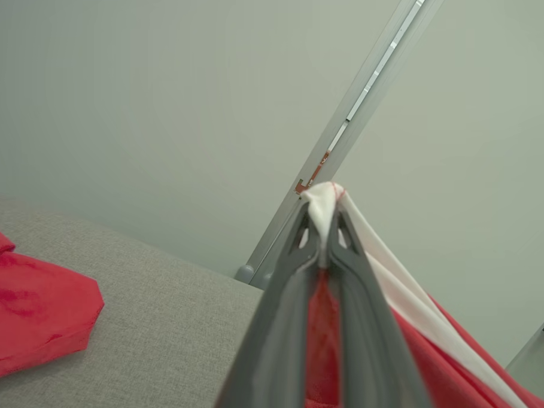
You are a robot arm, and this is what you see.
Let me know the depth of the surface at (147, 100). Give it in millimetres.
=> ~643 millimetres.
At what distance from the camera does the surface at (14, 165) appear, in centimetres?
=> ~67.8 centimetres.
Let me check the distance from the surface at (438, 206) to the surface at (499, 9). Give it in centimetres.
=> ~49.2 centimetres.
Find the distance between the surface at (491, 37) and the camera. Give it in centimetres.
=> ~61.0 centimetres.
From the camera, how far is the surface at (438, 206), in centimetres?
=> ~73.6 centimetres.
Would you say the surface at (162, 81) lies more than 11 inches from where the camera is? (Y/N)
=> Y.
